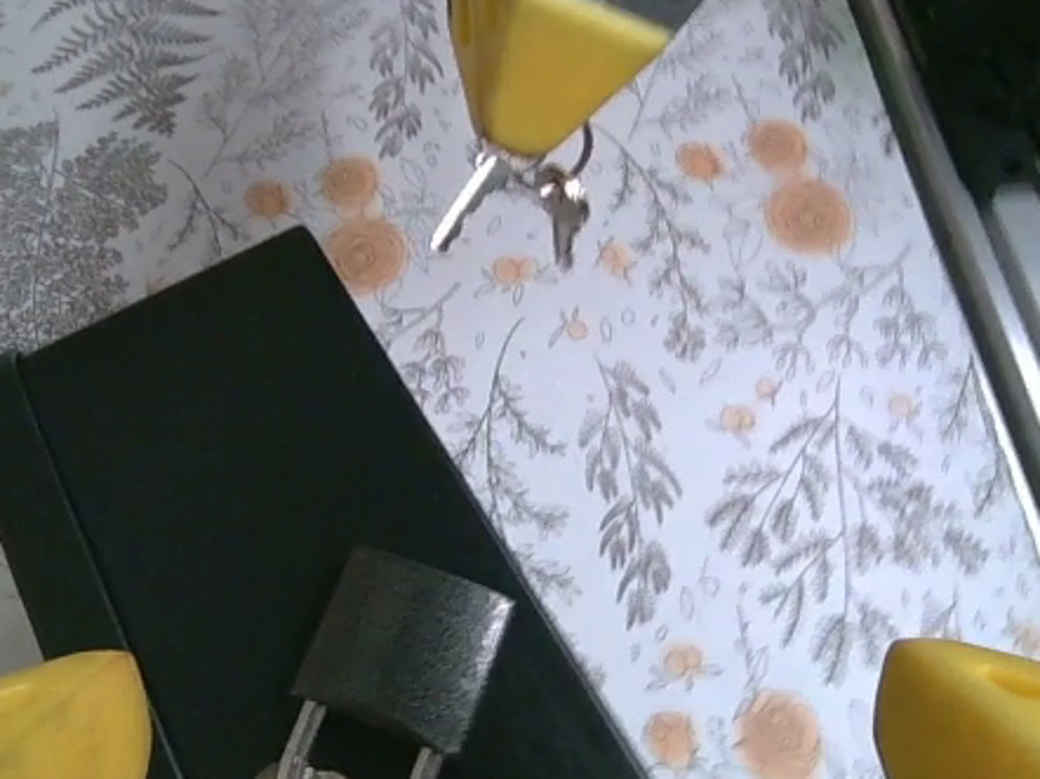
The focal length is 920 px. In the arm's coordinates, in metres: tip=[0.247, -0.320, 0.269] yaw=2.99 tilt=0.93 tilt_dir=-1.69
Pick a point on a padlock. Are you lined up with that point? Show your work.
Padlock: pixel (401, 662)
Going straight down, the gripper lands at: (533, 746)
Gap right in the picture ≈ -0.022 m
Gap up in the picture ≈ 0.013 m
Picture right, in the arm's axes = (cos(yaw), sin(yaw)) = (cos(2.99), sin(2.99)) = (-0.989, 0.151)
Picture up, in the arm's axes = (-sin(yaw), cos(yaw)) = (-0.151, -0.989)
Move = gap right × picture right + gap up × picture up = -0.022 × (-0.989, 0.151) + 0.013 × (-0.151, -0.989) = (0.020, -0.016) m
Target = tip + move = (0.247, -0.320) + (0.020, -0.016) = (0.267, -0.336) m
Distance to move = √(0.020² + (-0.016)²) = 0.026 m
Lined up (within 0.02 m)? 0.026 ≥ 0.02, so no
